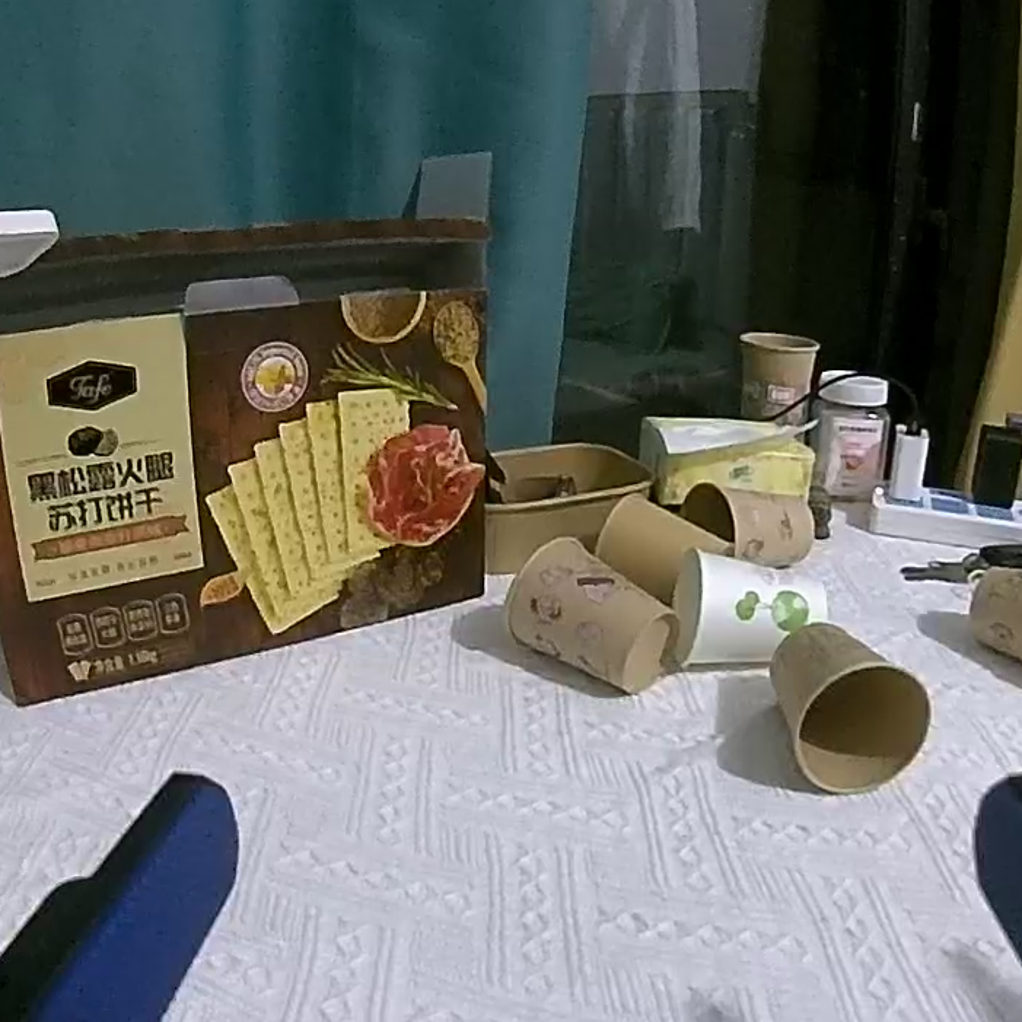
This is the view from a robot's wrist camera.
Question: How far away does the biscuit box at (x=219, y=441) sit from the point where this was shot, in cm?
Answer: 47.7

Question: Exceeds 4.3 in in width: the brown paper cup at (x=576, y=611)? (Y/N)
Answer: N.

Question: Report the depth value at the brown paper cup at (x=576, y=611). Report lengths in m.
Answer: 0.511

